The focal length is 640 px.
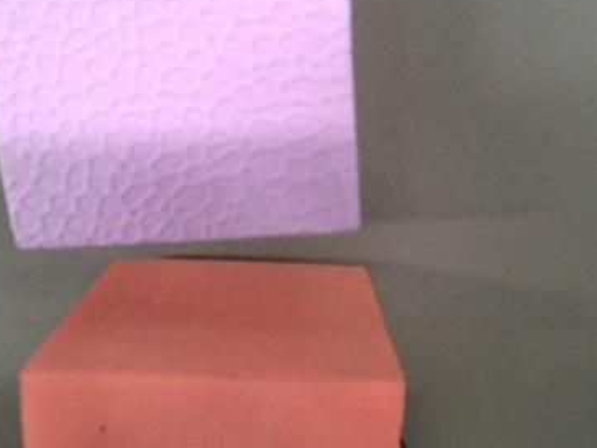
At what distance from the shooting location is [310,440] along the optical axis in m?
0.108

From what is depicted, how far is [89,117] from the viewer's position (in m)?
0.101

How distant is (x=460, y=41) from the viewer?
15.3 cm

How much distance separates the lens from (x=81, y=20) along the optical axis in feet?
0.315

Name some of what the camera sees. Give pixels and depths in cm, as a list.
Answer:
- pink block [171,41]: 9.7 cm
- orange block [214,379]: 10.5 cm

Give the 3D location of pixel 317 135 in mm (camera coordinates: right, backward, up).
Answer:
(3, -101, 14)

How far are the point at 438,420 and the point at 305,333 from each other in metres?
0.080

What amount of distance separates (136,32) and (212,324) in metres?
0.059

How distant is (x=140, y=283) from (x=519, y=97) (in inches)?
4.01

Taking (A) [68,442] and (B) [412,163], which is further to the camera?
(B) [412,163]

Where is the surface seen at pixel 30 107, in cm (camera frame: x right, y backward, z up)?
(-4.4, -10.0, 1.9)

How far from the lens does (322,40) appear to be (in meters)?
0.097

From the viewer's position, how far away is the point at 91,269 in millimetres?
175

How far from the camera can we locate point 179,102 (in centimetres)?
10.0

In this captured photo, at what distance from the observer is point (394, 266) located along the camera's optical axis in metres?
0.171

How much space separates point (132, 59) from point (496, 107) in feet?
0.315

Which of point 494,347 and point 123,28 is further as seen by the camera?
point 494,347

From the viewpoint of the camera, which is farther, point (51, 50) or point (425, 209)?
point (425, 209)
